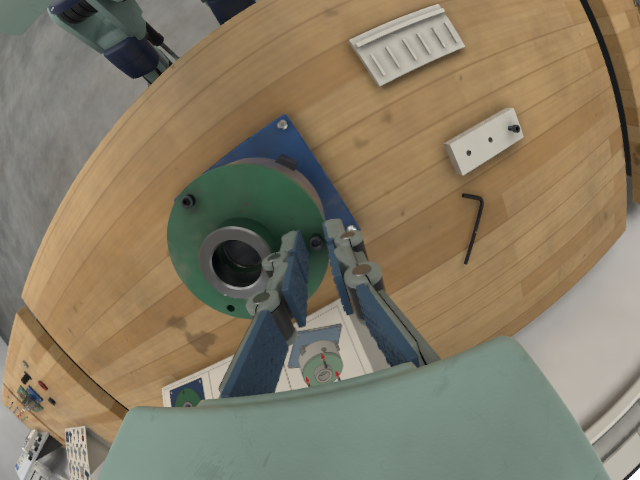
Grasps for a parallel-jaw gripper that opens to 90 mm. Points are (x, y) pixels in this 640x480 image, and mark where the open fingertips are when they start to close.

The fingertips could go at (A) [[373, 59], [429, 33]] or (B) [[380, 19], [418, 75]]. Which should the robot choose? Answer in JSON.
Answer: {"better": "B", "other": "too_narrow"}

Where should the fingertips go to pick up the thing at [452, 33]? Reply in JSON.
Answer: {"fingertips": [[392, 10], [423, 78]]}

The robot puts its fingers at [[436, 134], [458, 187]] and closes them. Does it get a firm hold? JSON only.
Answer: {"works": false, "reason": "off_balance"}

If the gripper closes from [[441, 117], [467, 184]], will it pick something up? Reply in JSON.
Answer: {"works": false, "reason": "off_balance"}

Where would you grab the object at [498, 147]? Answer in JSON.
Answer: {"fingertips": [[474, 115], [492, 162]]}

